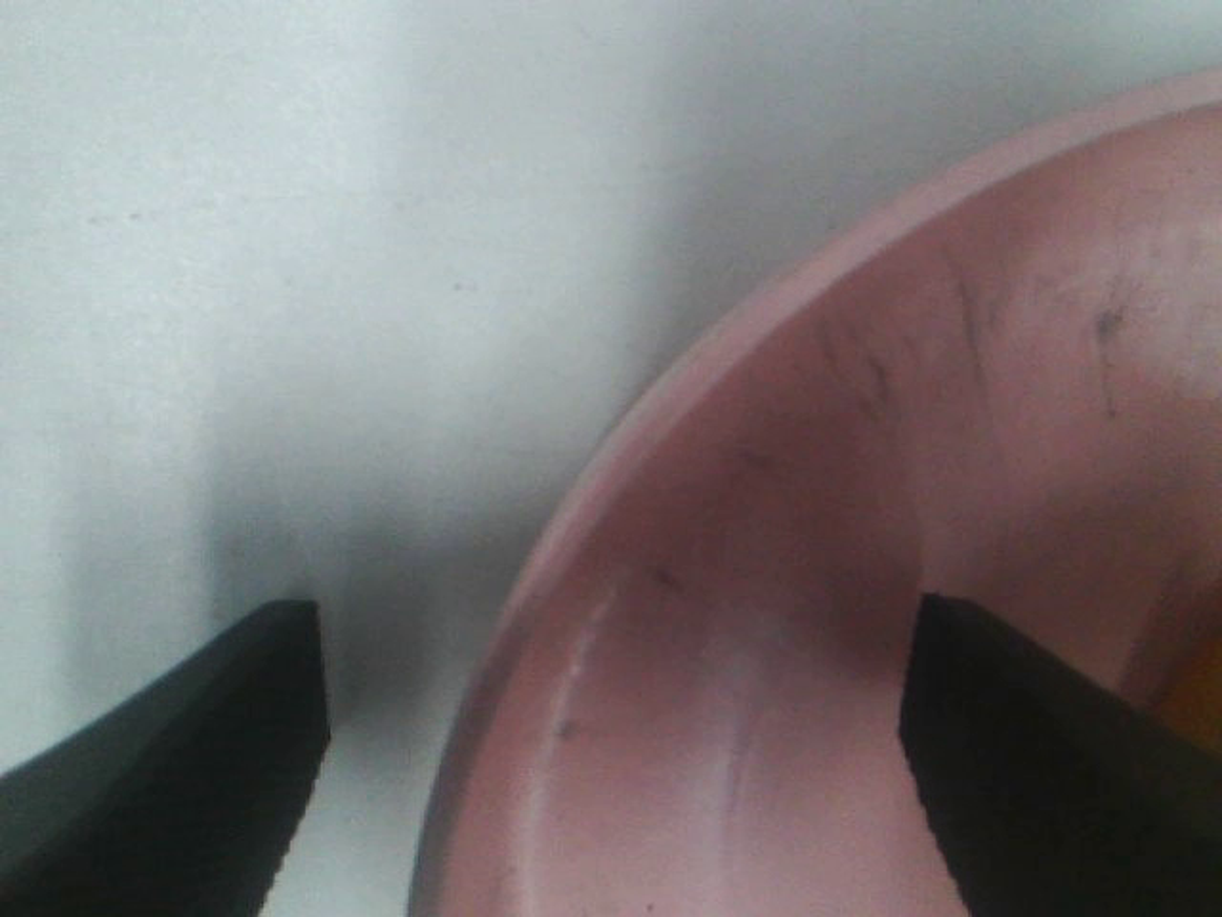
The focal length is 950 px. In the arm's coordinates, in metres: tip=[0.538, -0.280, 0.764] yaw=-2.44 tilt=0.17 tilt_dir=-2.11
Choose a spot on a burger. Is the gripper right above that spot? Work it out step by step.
Burger: at (1196, 682)
Spot straight below the gripper: (613, 669)
Error right in the picture ≈ 0.077 m
Error up in the picture ≈ -0.003 m
Picture right, in the arm's axes = (cos(yaw), sin(yaw)) = (cos(-2.44), sin(-2.44)) = (-0.764, -0.645)
Picture up, in the arm's axes = (-sin(yaw), cos(yaw)) = (0.645, -0.764)
Move = error right × picture right + error up × picture up = 0.077 × (-0.764, -0.645) + (-0.003) × (0.645, -0.764) = (-0.061, -0.047) m
Target = tip + move = (0.538, -0.280) + (-0.061, -0.047) = (0.477, -0.327) m
Length of the move = √((-0.061)² + (-0.047)²) = 0.077 m
Lined up (within 0.02 m)? 0.077 ≥ 0.02, so no
